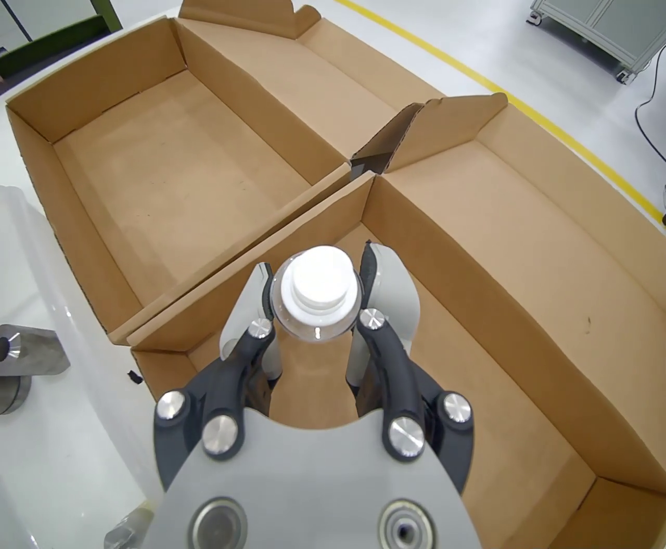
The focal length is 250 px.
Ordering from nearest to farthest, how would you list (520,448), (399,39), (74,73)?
(520,448) < (74,73) < (399,39)

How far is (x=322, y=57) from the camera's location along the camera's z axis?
37.7cm

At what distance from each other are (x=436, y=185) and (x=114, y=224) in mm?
312

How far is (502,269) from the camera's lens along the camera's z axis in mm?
172

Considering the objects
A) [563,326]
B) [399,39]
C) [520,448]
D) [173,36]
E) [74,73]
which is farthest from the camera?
[399,39]

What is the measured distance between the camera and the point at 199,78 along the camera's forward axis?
317 mm

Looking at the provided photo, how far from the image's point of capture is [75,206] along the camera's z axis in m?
0.234

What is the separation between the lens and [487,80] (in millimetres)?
1294

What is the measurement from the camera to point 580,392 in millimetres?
154

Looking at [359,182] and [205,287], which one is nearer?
[205,287]

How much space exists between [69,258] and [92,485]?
0.583ft

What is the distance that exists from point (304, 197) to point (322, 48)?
351mm

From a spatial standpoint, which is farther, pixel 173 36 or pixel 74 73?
pixel 173 36

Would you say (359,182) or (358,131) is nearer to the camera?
(359,182)

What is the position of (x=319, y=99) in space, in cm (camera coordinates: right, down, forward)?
(-0.4, -16.7, 24.8)

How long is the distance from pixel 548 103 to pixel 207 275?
195.6cm

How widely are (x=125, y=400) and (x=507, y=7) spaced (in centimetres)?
297.6

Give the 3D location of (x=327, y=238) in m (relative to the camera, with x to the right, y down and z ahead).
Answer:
(0.003, -0.022, 0.224)

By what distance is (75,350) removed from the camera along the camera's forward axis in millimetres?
208

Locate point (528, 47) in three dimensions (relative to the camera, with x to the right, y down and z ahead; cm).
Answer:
(136.3, -142.7, 145.9)

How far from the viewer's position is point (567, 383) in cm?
16.0

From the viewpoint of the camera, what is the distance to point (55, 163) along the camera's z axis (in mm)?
260
